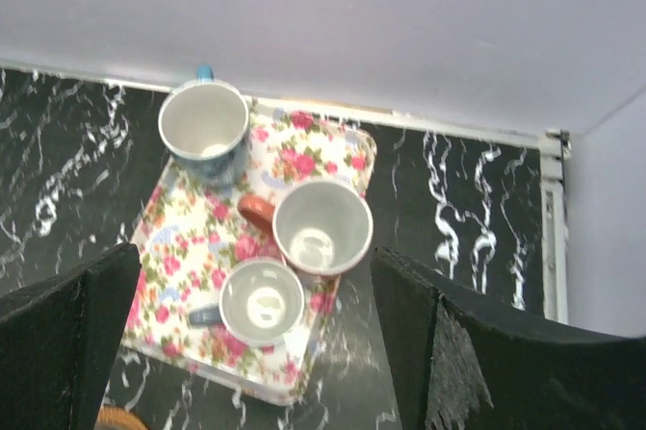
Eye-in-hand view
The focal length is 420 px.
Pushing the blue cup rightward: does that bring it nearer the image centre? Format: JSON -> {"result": "yes"}
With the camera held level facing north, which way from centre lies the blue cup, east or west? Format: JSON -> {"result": "west"}
